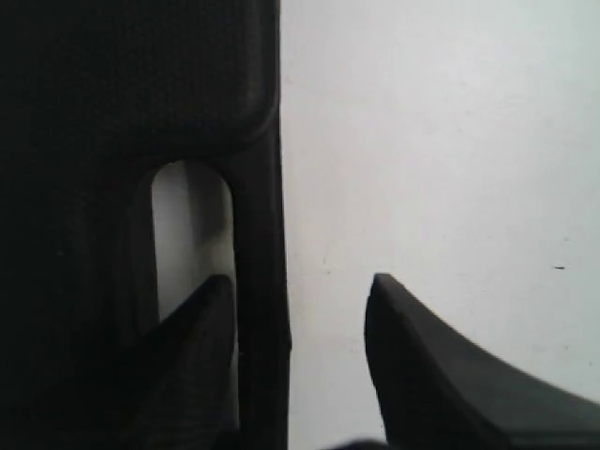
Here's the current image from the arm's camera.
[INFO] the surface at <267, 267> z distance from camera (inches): 4
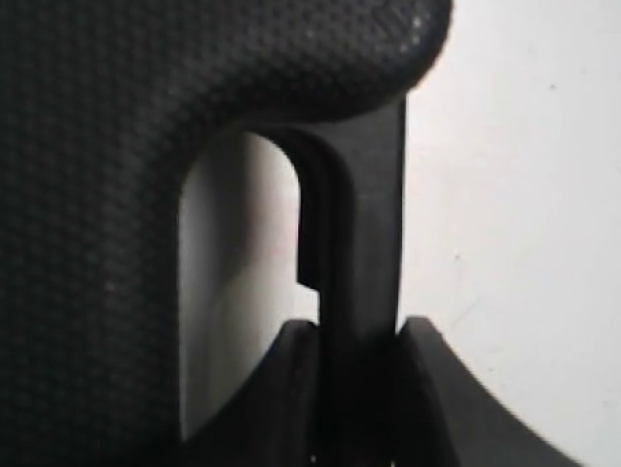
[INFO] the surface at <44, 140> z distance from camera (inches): 3
